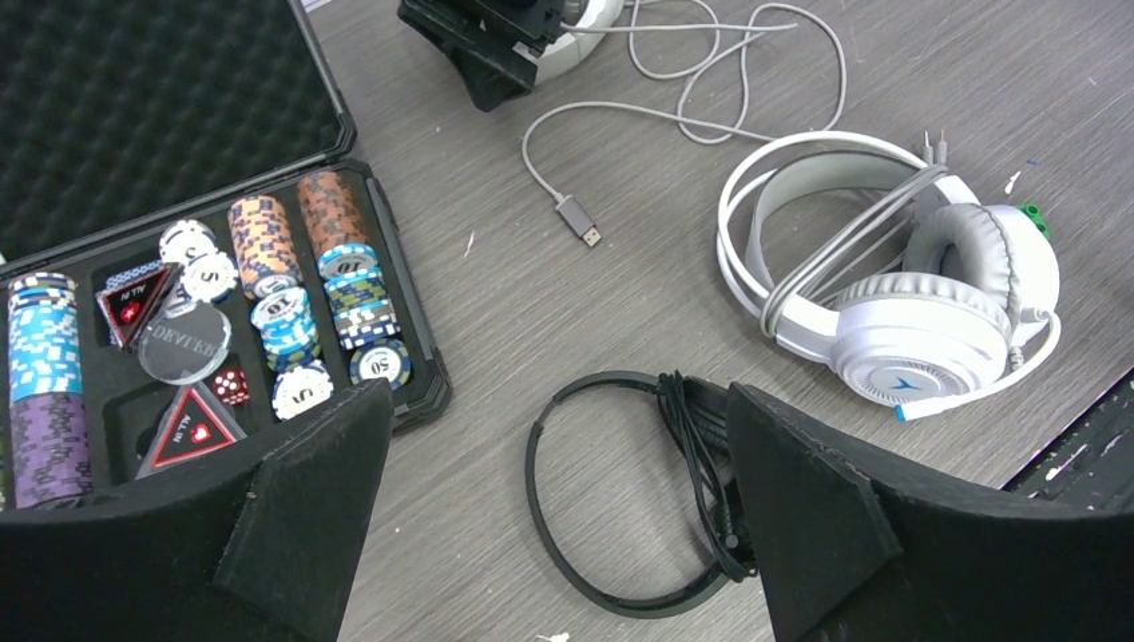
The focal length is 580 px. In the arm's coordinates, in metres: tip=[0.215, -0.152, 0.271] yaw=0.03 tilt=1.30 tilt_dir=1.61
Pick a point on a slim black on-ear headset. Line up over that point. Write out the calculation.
Slim black on-ear headset: pixel (690, 400)
Spot straight below the gripper: (577, 511)
Error right in the picture ≈ 0.071 m
Error up in the picture ≈ 0.059 m
Picture right, in the arm's axes = (cos(yaw), sin(yaw)) = (cos(0.03), sin(0.03)) = (1.000, 0.030)
Picture up, in the arm's axes = (-sin(yaw), cos(yaw)) = (-0.030, 1.000)
Move = error right × picture right + error up × picture up = 0.071 × (1.000, 0.030) + 0.059 × (-0.030, 1.000) = (0.069, 0.061) m
Goal = tip + move = (0.215, -0.152) + (0.069, 0.061) = (0.284, -0.091) m
Distance to move = √(0.069² + 0.061²) = 0.092 m
Lined up already (within 0.02 m)? 0.092 ≥ 0.02, so no
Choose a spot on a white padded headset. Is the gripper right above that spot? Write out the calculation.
White padded headset: pixel (919, 331)
Spot straight below the gripper: (577, 511)
Error right in the picture ≈ 0.198 m
Error up in the picture ≈ 0.086 m
Picture right, in the arm's axes = (cos(yaw), sin(yaw)) = (cos(0.03), sin(0.03)) = (1.000, 0.030)
Picture up, in the arm's axes = (-sin(yaw), cos(yaw)) = (-0.030, 1.000)
Move = error right × picture right + error up × picture up = 0.198 × (1.000, 0.030) + 0.086 × (-0.030, 1.000) = (0.195, 0.092) m
Goal = tip + move = (0.215, -0.152) + (0.195, 0.092) = (0.410, -0.060) m
Distance to move = √(0.195² + 0.092²) = 0.216 m
Lined up (within 0.02 m)? 0.216 ≥ 0.02, so no
